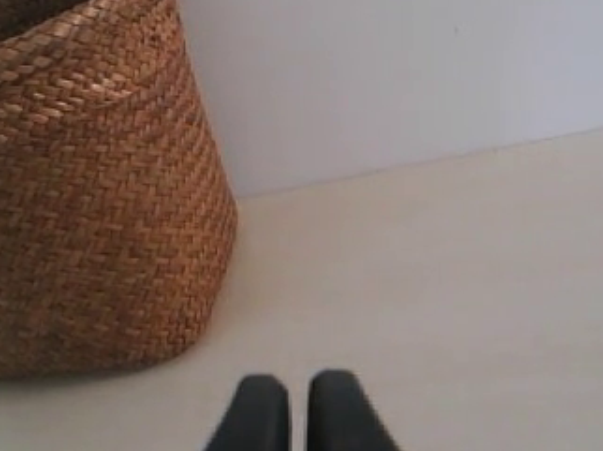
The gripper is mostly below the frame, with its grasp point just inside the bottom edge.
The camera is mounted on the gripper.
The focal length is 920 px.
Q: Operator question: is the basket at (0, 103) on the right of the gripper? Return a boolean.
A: false
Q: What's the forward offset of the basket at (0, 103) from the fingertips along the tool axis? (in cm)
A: 35.8 centimeters
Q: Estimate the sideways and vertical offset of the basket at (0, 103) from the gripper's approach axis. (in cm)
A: left by 14.8 centimeters / down by 4.9 centimeters
